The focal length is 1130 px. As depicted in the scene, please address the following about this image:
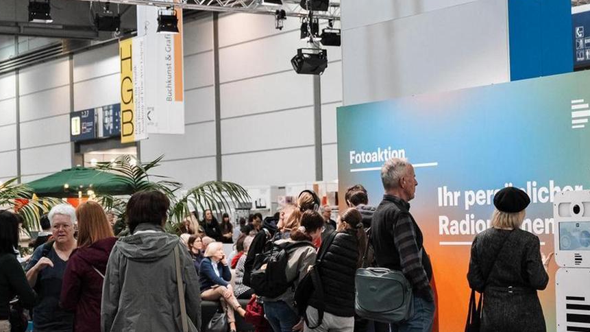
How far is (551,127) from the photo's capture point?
6.92 meters

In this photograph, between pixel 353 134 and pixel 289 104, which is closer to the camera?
pixel 353 134

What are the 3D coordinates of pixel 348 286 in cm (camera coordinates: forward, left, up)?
(664, -32, -71)

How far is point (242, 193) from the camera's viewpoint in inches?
461

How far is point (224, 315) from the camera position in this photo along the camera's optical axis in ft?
41.9

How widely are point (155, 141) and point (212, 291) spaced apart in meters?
12.6

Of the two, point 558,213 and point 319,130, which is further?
point 319,130

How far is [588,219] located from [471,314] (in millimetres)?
1094

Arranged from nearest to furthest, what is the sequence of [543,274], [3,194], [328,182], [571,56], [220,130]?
[543,274], [571,56], [3,194], [328,182], [220,130]

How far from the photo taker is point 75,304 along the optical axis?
17.9 feet

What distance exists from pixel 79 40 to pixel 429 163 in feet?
60.7

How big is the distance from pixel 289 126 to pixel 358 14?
10416mm

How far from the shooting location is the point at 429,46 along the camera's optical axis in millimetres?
8320

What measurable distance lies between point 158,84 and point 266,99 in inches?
78.8

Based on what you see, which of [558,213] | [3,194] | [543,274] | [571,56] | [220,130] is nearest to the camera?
[543,274]

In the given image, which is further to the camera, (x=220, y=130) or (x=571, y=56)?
(x=220, y=130)

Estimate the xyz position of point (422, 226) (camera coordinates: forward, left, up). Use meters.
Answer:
(7.78, -0.88, -0.42)

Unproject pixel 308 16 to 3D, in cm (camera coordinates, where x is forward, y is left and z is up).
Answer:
(1684, -20, 222)

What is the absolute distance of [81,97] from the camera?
25199 millimetres

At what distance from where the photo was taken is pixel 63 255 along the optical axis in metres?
6.15

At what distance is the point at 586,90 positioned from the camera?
6.69 metres

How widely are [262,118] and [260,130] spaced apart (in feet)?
0.75

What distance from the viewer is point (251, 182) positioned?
2040cm
